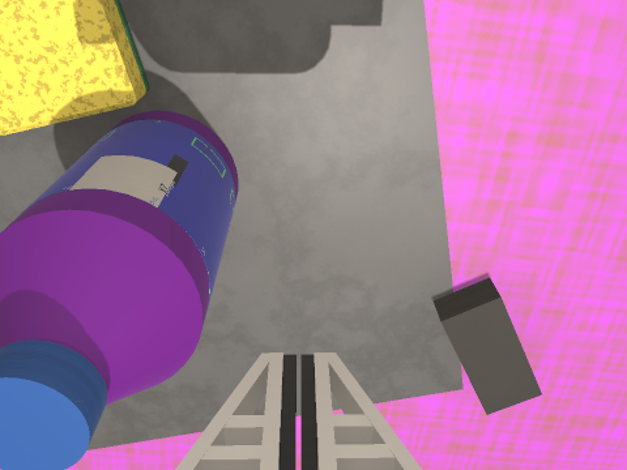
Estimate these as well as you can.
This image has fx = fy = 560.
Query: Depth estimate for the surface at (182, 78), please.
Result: 0.243 m
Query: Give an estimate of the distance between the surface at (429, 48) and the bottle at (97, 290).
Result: 0.170 m
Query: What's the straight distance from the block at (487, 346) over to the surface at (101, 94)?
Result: 0.217 m
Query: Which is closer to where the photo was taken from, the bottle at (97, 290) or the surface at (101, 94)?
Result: the bottle at (97, 290)
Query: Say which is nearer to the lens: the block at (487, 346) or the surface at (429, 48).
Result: the surface at (429, 48)
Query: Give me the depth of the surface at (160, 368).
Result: 0.164 m
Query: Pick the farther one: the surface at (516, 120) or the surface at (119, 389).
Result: the surface at (516, 120)
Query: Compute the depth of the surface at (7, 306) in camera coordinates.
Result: 0.144 m
